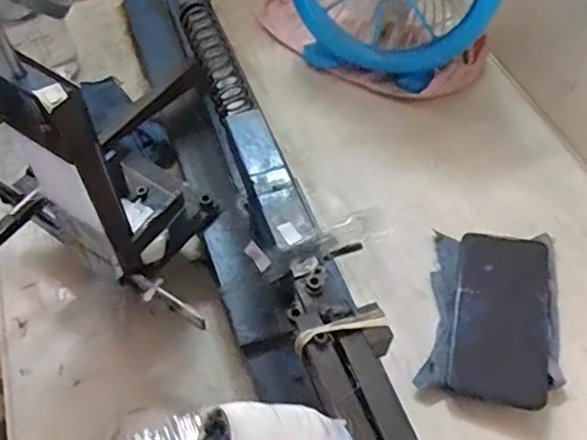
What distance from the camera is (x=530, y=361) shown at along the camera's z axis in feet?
1.604

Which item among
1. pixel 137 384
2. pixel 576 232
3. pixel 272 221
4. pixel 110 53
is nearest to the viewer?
pixel 272 221

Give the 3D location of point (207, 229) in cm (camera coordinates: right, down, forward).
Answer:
(-7.6, 0.8, 50.9)

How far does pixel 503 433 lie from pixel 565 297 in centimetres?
15.0

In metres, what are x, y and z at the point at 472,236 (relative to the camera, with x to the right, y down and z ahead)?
(0.172, 0.016, 0.565)

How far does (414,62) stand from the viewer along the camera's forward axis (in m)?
0.666

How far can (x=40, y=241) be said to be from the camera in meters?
0.561

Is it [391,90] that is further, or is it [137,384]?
[391,90]

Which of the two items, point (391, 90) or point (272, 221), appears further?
point (391, 90)

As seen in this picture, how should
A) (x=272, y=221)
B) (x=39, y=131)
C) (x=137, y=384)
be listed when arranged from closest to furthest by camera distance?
(x=39, y=131) < (x=272, y=221) < (x=137, y=384)

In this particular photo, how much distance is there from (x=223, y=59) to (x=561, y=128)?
38.7 cm

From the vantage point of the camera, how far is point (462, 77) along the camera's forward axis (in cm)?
68.7

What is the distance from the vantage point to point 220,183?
544 millimetres

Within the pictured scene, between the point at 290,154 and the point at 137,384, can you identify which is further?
the point at 290,154

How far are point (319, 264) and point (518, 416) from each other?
0.762ft

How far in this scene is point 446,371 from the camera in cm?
49.1

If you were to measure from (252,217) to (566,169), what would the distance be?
349 mm

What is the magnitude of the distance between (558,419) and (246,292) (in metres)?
0.273

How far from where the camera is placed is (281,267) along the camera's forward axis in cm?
37.8

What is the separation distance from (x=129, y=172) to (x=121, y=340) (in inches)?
5.91

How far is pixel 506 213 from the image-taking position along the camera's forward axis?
608 mm

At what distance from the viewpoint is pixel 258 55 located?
2.384ft

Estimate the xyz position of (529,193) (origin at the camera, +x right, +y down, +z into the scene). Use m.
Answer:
(0.248, -0.028, 0.621)
